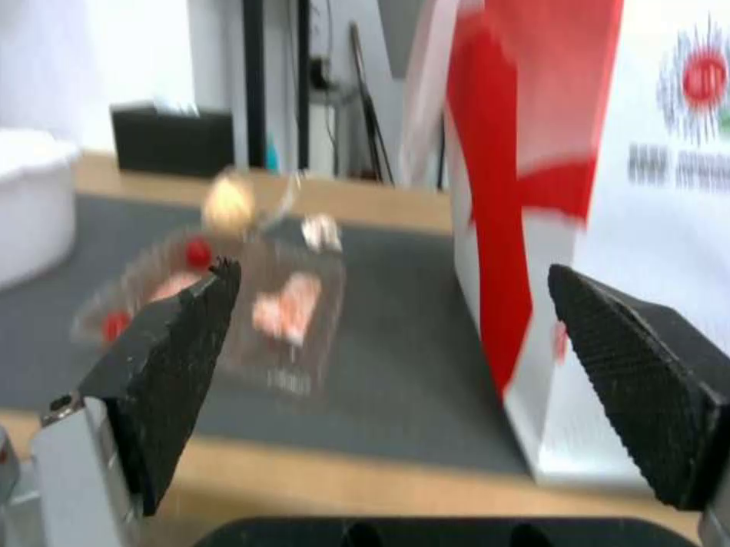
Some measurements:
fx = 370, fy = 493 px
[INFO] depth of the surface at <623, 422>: 3.6 in
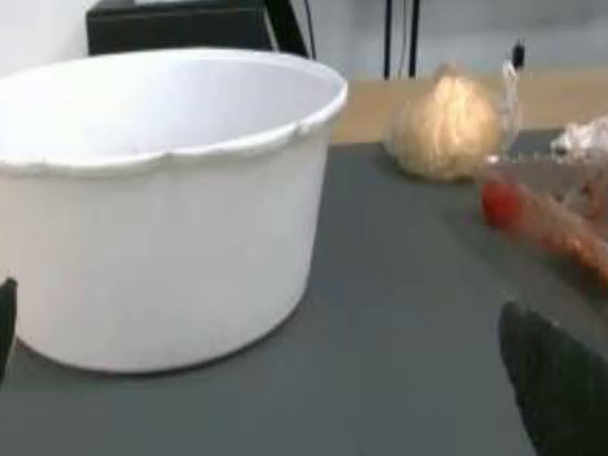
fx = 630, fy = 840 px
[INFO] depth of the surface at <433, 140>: 20.9 in
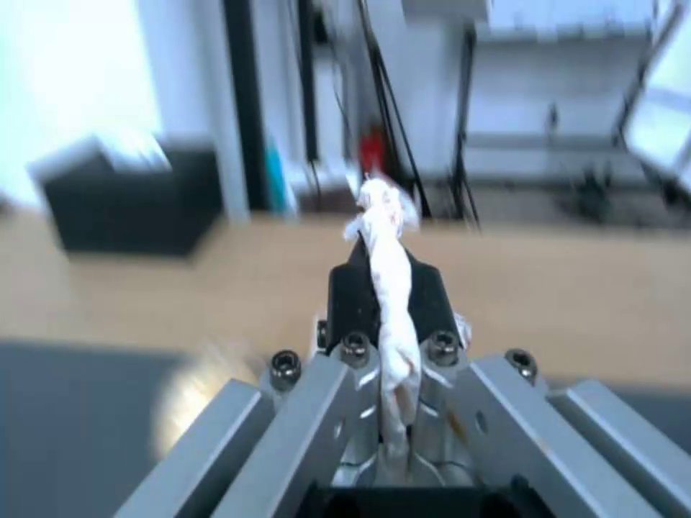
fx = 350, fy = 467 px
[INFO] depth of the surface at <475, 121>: 101.7 in
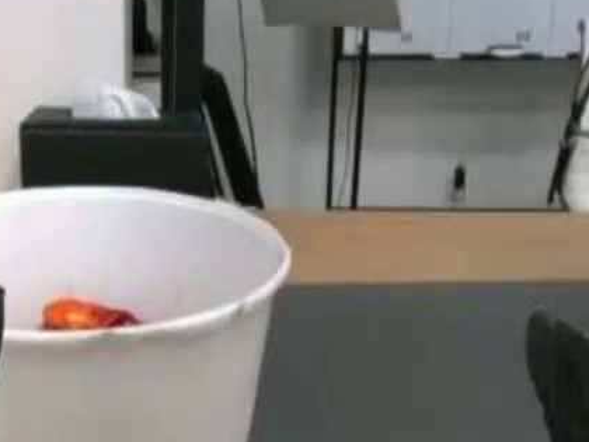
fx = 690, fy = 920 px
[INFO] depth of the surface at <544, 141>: 135.2 in
